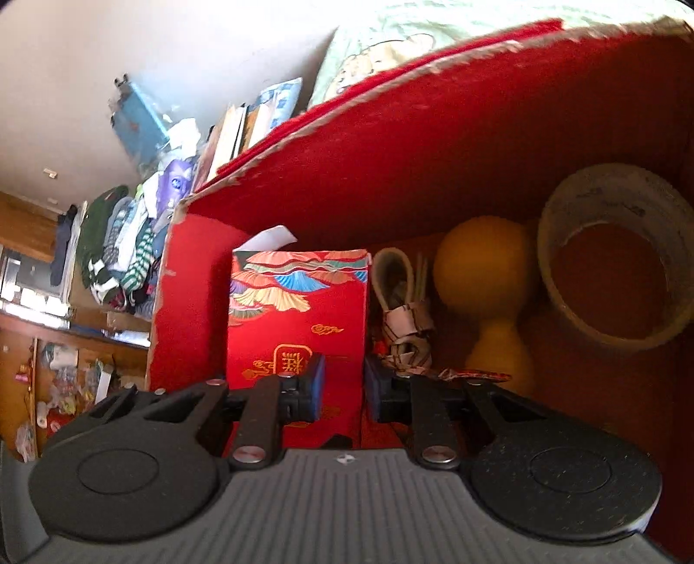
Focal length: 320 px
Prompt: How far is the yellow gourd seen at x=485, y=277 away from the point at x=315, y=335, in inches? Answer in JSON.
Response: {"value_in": 3.4}

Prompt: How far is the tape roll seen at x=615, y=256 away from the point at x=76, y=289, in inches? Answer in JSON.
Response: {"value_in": 47.9}

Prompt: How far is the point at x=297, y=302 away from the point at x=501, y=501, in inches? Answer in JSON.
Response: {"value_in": 5.5}

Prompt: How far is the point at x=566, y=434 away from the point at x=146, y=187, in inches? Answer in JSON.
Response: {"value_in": 29.9}

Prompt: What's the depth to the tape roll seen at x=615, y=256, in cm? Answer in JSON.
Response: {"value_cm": 12.3}

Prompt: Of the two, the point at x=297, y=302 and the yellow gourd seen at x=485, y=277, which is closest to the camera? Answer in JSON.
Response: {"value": "yellow gourd seen at x=485, y=277"}

